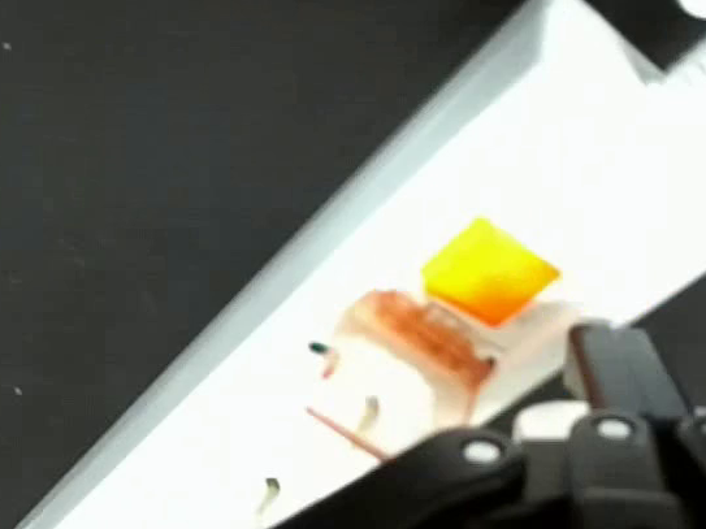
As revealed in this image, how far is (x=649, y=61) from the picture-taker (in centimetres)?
18.2

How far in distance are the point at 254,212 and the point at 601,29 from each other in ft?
0.30

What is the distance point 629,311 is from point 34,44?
0.444 feet

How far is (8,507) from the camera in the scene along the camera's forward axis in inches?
12.63

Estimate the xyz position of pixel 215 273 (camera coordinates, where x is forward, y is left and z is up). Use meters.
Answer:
(0.239, 0.033, -0.002)

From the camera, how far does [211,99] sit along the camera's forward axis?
0.685 ft

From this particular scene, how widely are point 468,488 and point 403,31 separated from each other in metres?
0.11

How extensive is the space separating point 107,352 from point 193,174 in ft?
0.23

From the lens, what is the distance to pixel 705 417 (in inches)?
4.99

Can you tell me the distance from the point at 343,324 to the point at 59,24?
88 mm

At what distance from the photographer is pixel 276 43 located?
0.647ft

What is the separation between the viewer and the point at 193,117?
212mm

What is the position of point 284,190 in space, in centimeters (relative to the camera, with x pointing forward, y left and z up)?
(22.0, 1.5, 1.7)

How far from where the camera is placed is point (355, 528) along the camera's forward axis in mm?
104

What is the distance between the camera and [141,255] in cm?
24.0

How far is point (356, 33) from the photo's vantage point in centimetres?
19.2

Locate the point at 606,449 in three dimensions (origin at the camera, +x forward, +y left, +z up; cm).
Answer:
(12.0, -3.3, -2.4)

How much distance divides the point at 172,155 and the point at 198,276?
34mm
